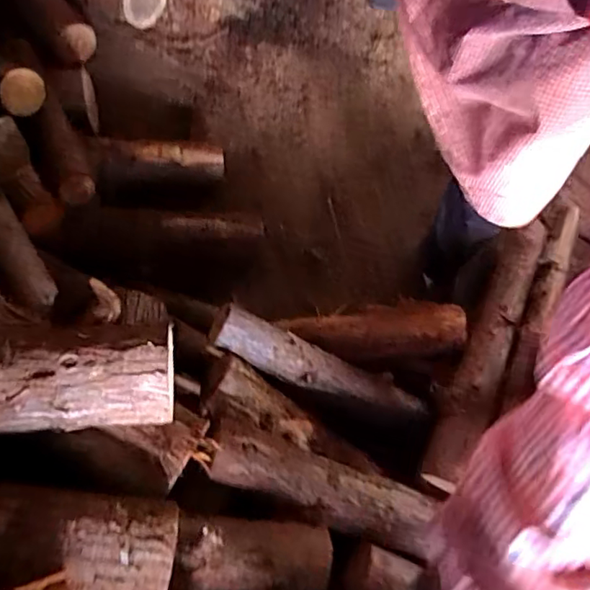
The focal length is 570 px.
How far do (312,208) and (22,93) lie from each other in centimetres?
62.1

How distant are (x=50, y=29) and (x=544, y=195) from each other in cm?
124.1

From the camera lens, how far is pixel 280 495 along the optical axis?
2.271 feet

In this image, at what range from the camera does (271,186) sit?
1.339 metres

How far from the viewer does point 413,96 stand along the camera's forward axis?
4.793 ft

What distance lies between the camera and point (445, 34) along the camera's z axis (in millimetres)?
678

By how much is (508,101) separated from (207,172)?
0.797 m

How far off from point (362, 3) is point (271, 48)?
0.299m

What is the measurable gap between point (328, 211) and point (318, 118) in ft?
0.925

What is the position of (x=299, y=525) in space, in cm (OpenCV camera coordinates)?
(0.5, 27.4, 66.6)

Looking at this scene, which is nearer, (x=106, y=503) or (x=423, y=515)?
(x=106, y=503)

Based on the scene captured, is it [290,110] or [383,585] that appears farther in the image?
[290,110]

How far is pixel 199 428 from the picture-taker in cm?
63.6

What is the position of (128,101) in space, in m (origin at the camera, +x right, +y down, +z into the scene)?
(-0.454, -0.528, 1.550)

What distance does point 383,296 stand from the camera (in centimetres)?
119.9

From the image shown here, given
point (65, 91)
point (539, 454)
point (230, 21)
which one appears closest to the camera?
point (539, 454)

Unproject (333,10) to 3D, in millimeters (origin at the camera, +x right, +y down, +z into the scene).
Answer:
(107, -800, 1615)

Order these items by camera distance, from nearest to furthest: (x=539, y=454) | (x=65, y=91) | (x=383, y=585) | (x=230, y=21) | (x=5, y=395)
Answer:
(x=539, y=454) < (x=5, y=395) < (x=383, y=585) < (x=65, y=91) < (x=230, y=21)

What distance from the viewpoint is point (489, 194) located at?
75.6 centimetres

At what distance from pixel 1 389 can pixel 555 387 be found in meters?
0.449

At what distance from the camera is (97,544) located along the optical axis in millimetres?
510

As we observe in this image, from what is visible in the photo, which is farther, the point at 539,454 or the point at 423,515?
the point at 423,515

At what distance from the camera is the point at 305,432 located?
0.795m
